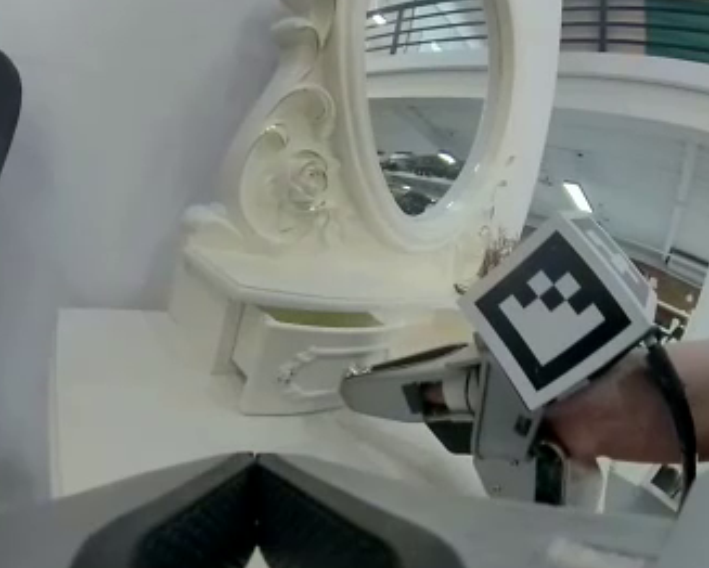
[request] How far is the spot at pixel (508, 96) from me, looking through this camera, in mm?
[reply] 664 mm
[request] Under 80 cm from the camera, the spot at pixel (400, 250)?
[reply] Yep
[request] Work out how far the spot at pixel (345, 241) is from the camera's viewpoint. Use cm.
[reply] 44.9 cm
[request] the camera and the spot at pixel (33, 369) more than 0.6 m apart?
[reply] Nope
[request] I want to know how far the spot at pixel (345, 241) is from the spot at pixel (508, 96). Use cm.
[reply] 53.4 cm
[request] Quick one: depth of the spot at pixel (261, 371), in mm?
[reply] 232 mm
